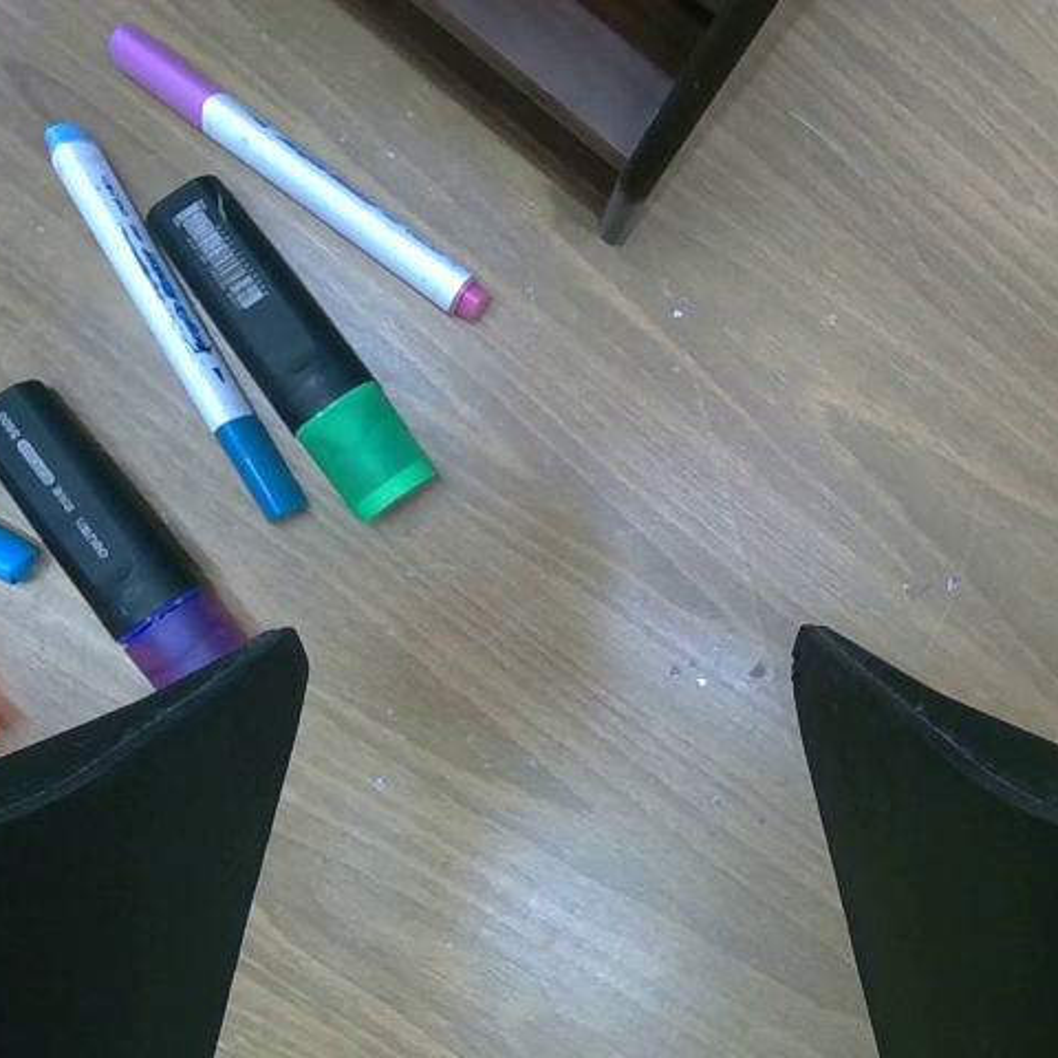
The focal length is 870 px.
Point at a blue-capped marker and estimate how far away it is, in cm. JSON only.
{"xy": [91, 181], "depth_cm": 23.6}
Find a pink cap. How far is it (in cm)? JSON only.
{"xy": [135, 49], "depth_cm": 23.6}
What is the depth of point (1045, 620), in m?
0.28
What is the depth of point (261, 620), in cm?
25.5
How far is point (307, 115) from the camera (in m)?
0.25
